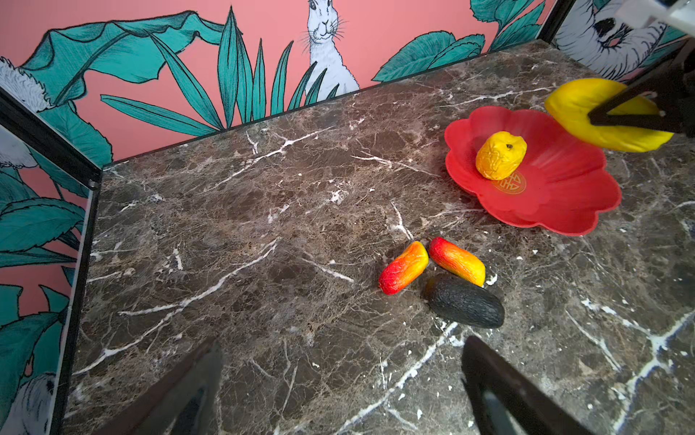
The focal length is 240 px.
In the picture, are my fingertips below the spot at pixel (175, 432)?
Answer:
No.
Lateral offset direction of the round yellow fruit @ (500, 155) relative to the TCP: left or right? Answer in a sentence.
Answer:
In the photo, the round yellow fruit @ (500, 155) is found to the right of the gripper.
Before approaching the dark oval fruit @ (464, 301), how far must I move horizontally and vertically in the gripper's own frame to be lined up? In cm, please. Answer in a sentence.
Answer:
The sideways and vertical offset from the gripper's axis to the dark oval fruit @ (464, 301) is 14.9 cm right and 13.5 cm down.
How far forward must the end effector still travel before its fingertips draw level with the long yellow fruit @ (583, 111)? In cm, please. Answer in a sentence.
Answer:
Only counting the approach direction, the long yellow fruit @ (583, 111) is forward of the fingertip plane by 24.3 cm.
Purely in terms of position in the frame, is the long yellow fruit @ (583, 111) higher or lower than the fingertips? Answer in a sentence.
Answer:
In the frame, the long yellow fruit @ (583, 111) appears higher than the fingertips.
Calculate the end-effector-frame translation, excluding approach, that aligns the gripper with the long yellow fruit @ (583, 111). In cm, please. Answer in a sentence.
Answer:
Lining up the fingers on the long yellow fruit @ (583, 111) means moving them 29.0 cm right and 5.7 cm up.
